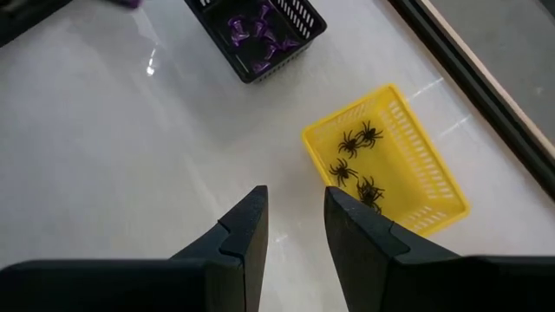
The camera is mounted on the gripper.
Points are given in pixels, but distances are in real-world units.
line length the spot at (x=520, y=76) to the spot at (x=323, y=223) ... 1364 mm
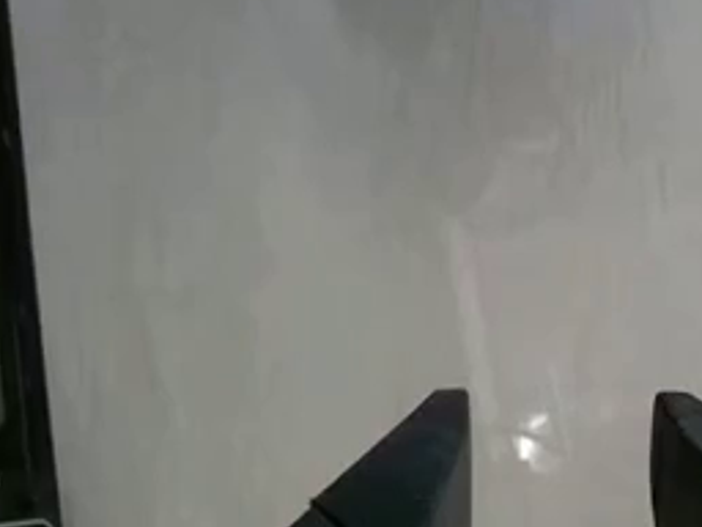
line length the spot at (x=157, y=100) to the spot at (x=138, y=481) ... 153 mm
